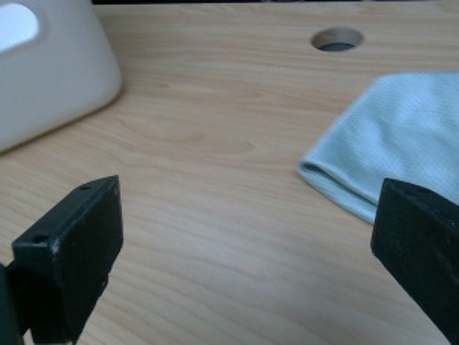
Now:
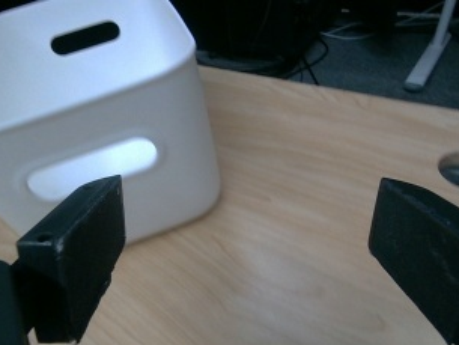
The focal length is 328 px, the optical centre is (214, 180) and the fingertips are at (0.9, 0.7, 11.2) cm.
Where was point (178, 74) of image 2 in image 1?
out of view
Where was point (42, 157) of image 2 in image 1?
out of view
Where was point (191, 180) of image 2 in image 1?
[82, 57]
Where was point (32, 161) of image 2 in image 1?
out of view
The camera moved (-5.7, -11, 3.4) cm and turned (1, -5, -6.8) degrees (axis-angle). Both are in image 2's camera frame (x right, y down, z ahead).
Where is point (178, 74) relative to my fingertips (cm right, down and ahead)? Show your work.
Match in image 1: out of view, so can't triangulate
Depth by eye ≈ 19.1 cm
Right of the camera = (x − centre x) × depth ÷ focal length = (178 − 214) × 19.1 ÷ 328 = -2.1 cm
Down from the camera = (y − centre y) × depth ÷ focal length = (74 − 180) × 19.1 ÷ 328 = -6.2 cm
Offset = (right, down, depth) − fingertips = (-2.1, -6.2, 19.1) − (0.9, 0.7, 11.2) = (-3.0, -6.9, 7.9) cm
Would closing now pinch that exact spot? no
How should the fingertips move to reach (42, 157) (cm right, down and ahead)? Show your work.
Match in image 1: out of view, so can't triangulate
Depth by eye ≈ 20.1 cm
Right of the camera = (x − centre x) × depth ÷ focal length = (42 − 214) × 20.1 ÷ 328 = -10.5 cm
Down from the camera = (y − centre y) × depth ÷ focal length = (157 − 180) × 20.1 ÷ 328 = -1.4 cm
Offset = (right, down, depth) − fingertips = (-10.5, -1.4, 20.1) − (0.9, 0.7, 11.2) = (-11.4, -2.1, 8.9) cm
Would closing now pinch that exact spot? no
